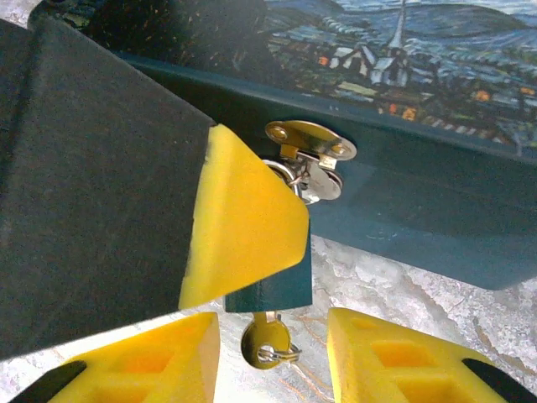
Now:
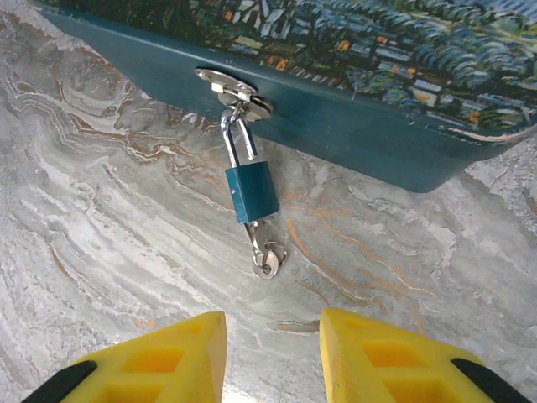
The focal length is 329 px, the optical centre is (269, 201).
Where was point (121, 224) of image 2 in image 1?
hidden
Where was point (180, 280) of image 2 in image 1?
hidden
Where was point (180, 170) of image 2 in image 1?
hidden
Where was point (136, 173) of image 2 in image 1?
hidden
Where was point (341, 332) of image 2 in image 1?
on the gripper
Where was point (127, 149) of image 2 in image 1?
hidden
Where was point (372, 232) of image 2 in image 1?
hidden
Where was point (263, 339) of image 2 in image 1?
out of view
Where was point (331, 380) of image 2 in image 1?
on the gripper
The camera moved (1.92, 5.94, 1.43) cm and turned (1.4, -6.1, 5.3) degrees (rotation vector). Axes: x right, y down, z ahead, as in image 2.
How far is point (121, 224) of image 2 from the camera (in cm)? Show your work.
Same point in image 1: hidden, so can't triangulate
Depth ≈ 17.7 cm
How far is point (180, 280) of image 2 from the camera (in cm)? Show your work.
Same point in image 1: hidden, so can't triangulate
Depth ≈ 16.5 cm
